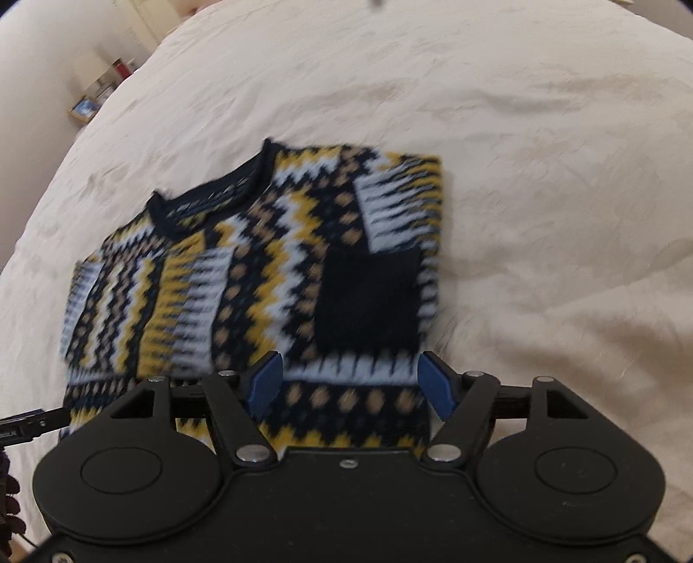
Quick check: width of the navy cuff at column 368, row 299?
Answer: 0.064 m
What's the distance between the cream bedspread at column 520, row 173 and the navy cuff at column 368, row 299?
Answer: 0.145 m
